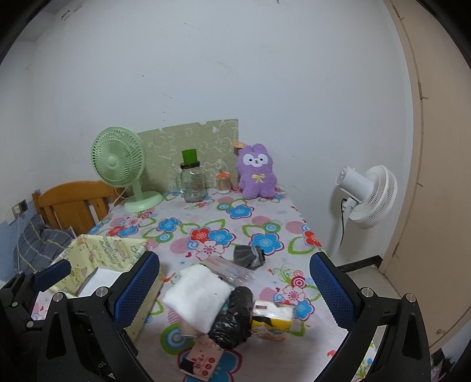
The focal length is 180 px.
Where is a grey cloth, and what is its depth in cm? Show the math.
Position in the image: (247, 256)
Edges: (233, 256), (264, 258)
Apparent span = sqrt((264 - 233)^2 + (258 - 256)^2) = 31 px
Physical span ≈ 5.9 cm
Depth = focal length * physical span / apparent span = 180 * 5.9 / 31 = 34.3 cm
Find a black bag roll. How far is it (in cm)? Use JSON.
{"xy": [229, 331], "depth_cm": 18.5}
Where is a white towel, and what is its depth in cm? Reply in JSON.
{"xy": [198, 296], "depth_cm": 21.5}
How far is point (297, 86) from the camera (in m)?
0.614
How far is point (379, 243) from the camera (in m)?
0.977
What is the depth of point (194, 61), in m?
0.560
